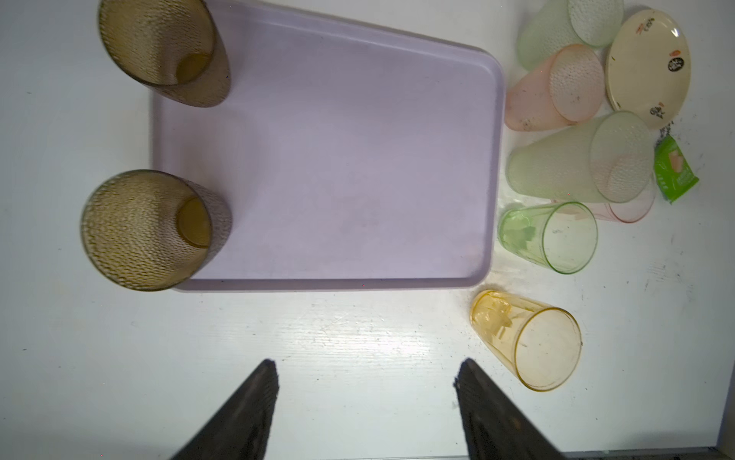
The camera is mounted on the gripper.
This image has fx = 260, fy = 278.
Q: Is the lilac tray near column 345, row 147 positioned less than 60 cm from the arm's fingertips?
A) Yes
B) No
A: A
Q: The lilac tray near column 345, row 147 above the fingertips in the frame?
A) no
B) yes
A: B
